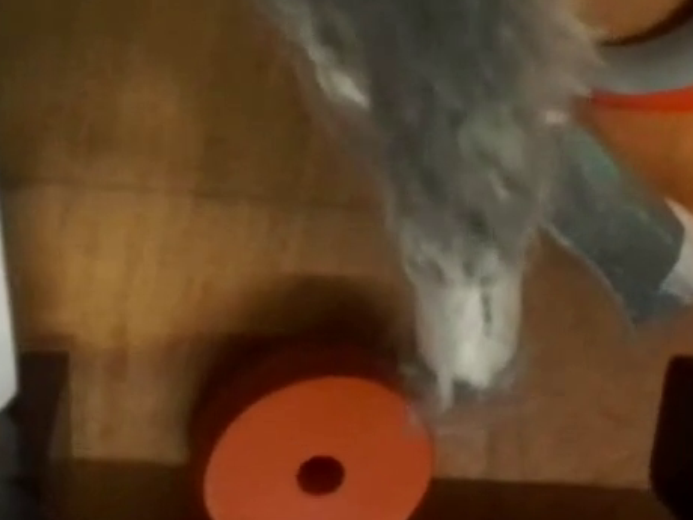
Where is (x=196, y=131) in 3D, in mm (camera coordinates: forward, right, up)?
(147, -20, 17)

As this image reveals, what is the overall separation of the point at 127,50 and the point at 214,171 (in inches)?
0.82

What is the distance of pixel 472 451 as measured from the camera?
0.18 m

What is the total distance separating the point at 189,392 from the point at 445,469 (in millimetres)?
46

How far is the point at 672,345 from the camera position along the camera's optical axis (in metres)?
0.18

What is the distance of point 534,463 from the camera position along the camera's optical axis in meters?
0.19

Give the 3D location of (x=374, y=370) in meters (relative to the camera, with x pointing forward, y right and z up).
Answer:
(0.164, 0.004, -0.016)

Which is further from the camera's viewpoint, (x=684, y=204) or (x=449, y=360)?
(x=684, y=204)

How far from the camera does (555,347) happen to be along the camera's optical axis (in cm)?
17.9

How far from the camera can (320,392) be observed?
6.25 inches

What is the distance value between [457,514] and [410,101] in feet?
0.32

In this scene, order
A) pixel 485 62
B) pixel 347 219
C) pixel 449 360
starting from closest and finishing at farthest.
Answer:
1. pixel 485 62
2. pixel 449 360
3. pixel 347 219

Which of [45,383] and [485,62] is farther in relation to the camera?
[45,383]

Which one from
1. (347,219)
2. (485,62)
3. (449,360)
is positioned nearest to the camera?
(485,62)

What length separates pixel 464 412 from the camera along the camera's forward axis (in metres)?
0.18

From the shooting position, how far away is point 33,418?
0.13 metres

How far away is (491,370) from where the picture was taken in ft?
0.46

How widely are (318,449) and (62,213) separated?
0.05 m

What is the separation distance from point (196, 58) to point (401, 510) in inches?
3.00

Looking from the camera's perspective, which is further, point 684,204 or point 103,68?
point 684,204

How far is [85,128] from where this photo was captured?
14.2cm

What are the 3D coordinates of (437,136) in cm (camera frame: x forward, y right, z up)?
(11.3, 0.9, 1.2)
